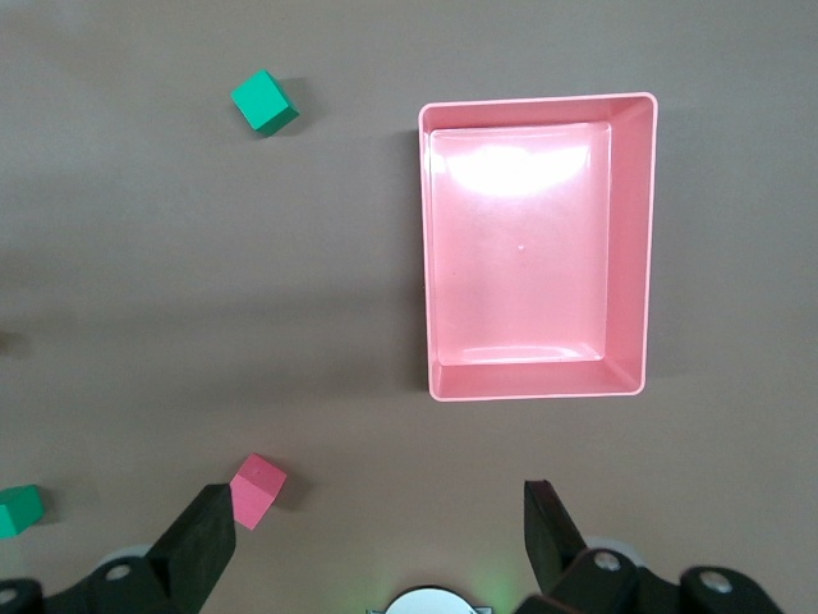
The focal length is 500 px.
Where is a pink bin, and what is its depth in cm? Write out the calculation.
Location: (626, 243)
Edge pixels: (536, 100), (548, 396)
Apparent span = √((548 - 536)² + (396 - 100)²) = 296 px
Real span ≈ 32.0 cm
Depth = focal length · real span / apparent span = 500 · 32.0 / 296 = 54.1 cm
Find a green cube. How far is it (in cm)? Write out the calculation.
Location: (262, 101)
Edge pixels: (244, 118), (282, 90)
Apparent span = √((282 - 244)² + (118 - 90)²) = 47 px
Real span ≈ 5.4 cm
Depth = focal length · real span / apparent span = 500 · 5.4 / 47 = 57.4 cm
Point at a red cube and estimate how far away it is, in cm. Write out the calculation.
Location: (257, 489)
Edge pixels: (232, 478), (272, 503)
Apparent span = √((272 - 232)² + (503 - 478)²) = 47 px
Real span ≈ 6.2 cm
Depth = focal length · real span / apparent span = 500 · 6.2 / 47 = 66.0 cm
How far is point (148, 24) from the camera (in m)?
0.58
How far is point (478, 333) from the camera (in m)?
0.65
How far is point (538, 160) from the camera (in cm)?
59.7
